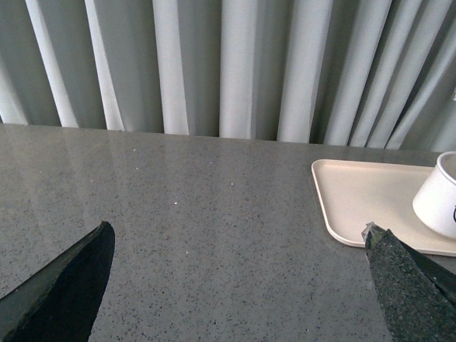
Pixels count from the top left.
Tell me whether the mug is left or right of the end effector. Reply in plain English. Looks like right.
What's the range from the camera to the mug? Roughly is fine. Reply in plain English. Estimated at 397 mm.
